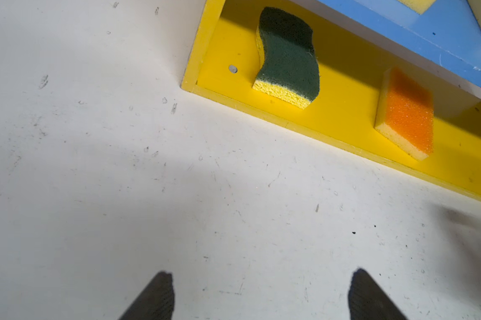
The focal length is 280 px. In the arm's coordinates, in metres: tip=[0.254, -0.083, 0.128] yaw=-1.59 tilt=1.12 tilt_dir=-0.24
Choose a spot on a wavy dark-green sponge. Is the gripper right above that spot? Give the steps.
Wavy dark-green sponge: at (288, 56)
Going straight down, the gripper lands at: (181, 310)
Offset right in the picture ≈ 0.073 m
Offset up in the picture ≈ 0.212 m
Picture right, in the arm's axes = (cos(yaw), sin(yaw)) = (cos(-1.59), sin(-1.59)) = (-0.019, -1.000)
Picture up, in the arm's axes = (-sin(yaw), cos(yaw)) = (1.000, -0.019)
Move = offset right × picture right + offset up × picture up = 0.073 × (-0.019, -1.000) + 0.212 × (1.000, -0.019) = (0.211, -0.077) m
Target = tip + move = (0.254, -0.083) + (0.211, -0.077) = (0.465, -0.160) m
Distance to move = √(0.211² + (-0.077)²) = 0.225 m
Lined up (within 0.02 m)? 0.225 ≥ 0.02, so no
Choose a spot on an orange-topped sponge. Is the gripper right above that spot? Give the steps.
Orange-topped sponge: at (405, 111)
Going straight down, the gripper lands at: (181, 310)
Offset right in the picture ≈ 0.241 m
Offset up in the picture ≈ 0.200 m
Picture right, in the arm's axes = (cos(yaw), sin(yaw)) = (cos(-1.59), sin(-1.59)) = (-0.019, -1.000)
Picture up, in the arm's axes = (-sin(yaw), cos(yaw)) = (1.000, -0.019)
Move = offset right × picture right + offset up × picture up = 0.241 × (-0.019, -1.000) + 0.200 × (1.000, -0.019) = (0.195, -0.245) m
Target = tip + move = (0.254, -0.083) + (0.195, -0.245) = (0.449, -0.328) m
Distance to move = √(0.195² + (-0.245)²) = 0.313 m
Lined up (within 0.02 m)? 0.313 ≥ 0.02, so no
